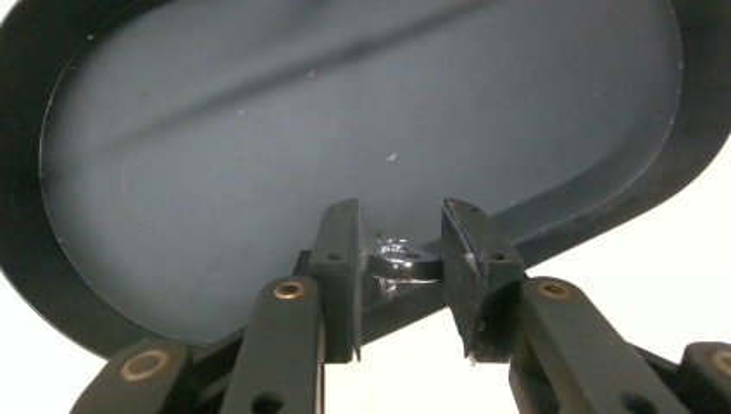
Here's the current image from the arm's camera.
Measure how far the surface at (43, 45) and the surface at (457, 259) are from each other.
15.4 cm
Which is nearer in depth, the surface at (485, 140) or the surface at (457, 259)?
The surface at (457, 259)
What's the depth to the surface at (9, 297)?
13.7 cm
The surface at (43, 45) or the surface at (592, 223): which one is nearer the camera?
The surface at (43, 45)
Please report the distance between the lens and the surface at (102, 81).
14.2 cm
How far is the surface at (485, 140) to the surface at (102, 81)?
15.8 cm
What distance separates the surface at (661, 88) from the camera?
18.4 cm
